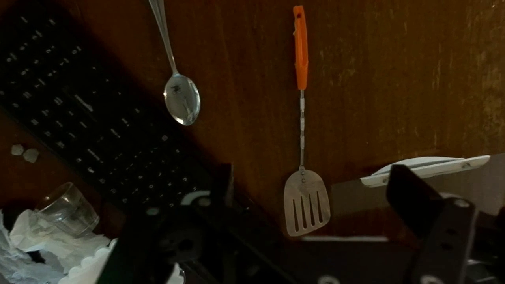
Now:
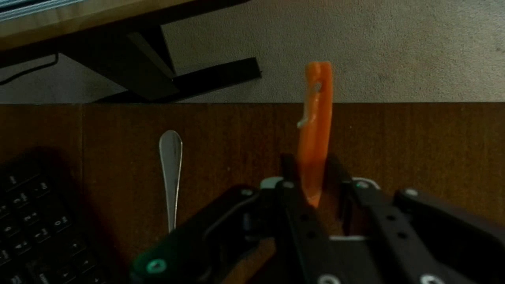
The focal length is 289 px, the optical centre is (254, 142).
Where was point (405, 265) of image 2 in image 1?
on the gripper
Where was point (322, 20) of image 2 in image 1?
out of view
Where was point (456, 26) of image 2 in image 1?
out of view
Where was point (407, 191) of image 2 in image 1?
on the gripper
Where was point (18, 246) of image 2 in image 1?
[49, 74]
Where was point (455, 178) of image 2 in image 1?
out of view
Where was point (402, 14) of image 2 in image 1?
out of view
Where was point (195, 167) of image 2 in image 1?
out of view
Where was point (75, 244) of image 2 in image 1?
[94, 67]
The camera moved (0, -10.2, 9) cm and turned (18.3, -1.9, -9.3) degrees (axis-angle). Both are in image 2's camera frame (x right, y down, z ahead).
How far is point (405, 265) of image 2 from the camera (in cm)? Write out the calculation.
Same point in image 1: it moves with the camera, so can't triangulate
Estimated depth ≈ 7.4 cm
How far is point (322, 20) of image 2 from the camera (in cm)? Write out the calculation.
Same point in image 1: out of view, so can't triangulate
Estimated depth ≈ 110.3 cm
